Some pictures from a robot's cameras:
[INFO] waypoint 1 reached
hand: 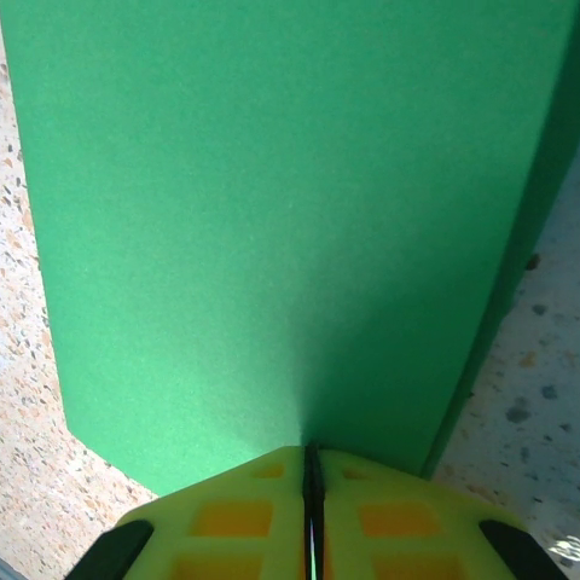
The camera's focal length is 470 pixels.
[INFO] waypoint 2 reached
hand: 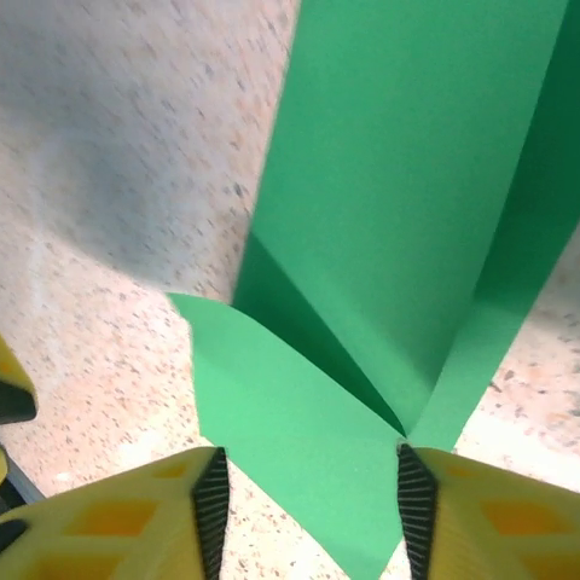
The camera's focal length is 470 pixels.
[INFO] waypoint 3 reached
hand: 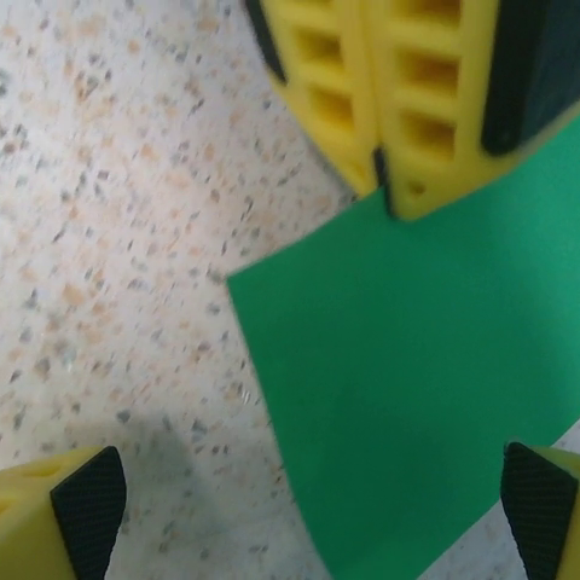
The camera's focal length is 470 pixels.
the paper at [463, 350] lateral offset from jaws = right 4.4 cm
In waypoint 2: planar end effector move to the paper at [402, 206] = right 2.6 cm, up 3.5 cm
